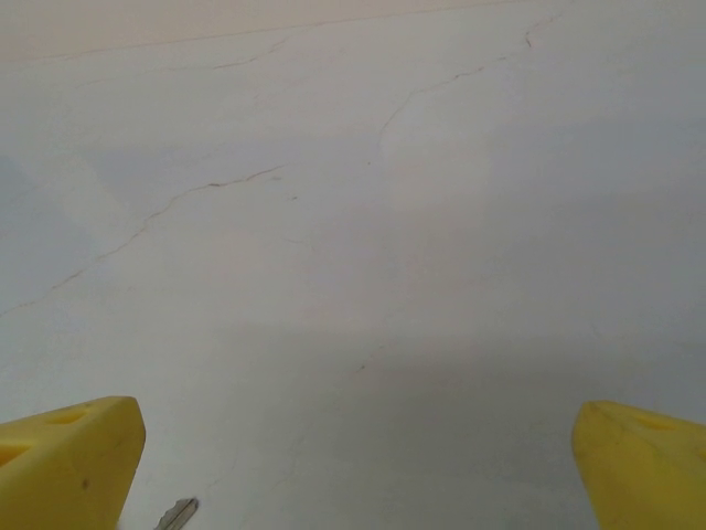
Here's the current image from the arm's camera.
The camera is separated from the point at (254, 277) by 22.4 cm.
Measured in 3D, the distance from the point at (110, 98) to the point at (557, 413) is 42.1 cm.
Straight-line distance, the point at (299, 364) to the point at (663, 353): 14.5 cm.
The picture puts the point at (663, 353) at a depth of 16.5 cm.
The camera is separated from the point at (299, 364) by 18.8 cm.
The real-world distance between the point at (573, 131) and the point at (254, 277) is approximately 20.2 cm.
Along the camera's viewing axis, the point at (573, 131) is 25.4 cm out.
